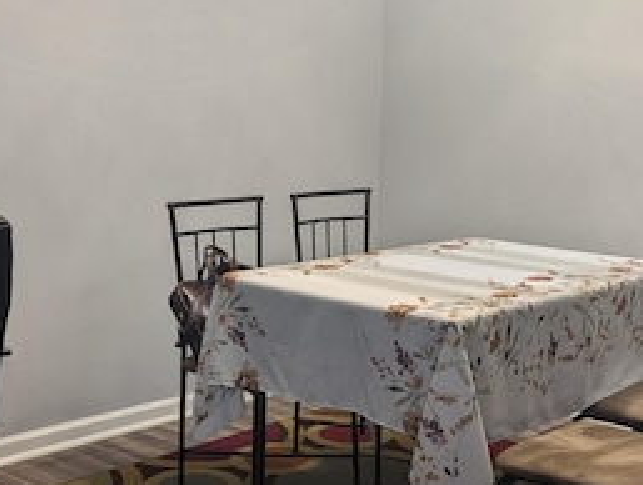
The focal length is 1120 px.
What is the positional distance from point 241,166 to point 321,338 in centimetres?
185

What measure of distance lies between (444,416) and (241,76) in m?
2.32

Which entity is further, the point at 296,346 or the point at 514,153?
the point at 514,153

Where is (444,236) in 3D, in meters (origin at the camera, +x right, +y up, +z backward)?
(0.54, 0.02, -4.96)

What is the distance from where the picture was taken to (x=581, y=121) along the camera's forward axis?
4.43 m

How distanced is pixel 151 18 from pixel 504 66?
1431 mm

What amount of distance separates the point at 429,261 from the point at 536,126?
1.33 meters

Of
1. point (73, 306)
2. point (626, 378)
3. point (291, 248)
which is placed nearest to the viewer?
point (626, 378)

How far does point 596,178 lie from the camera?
441 centimetres

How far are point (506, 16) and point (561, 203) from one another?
2.58ft

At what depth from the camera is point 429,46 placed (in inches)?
194

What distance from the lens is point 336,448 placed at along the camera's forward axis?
4.07m

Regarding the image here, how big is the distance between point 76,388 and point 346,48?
6.22 ft

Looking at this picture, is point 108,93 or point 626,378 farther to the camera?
point 108,93

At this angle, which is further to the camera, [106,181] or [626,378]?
[106,181]

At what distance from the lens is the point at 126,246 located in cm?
425

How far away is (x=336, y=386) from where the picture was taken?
2851 millimetres

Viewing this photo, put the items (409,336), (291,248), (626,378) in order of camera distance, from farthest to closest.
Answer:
(291,248)
(626,378)
(409,336)

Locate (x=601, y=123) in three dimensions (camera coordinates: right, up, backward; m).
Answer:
(1.07, 0.45, -4.38)

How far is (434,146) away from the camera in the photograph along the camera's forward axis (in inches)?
195

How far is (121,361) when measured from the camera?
430 centimetres

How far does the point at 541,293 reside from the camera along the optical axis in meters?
2.94

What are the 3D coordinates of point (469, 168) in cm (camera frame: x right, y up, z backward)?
(63, 31, -482)
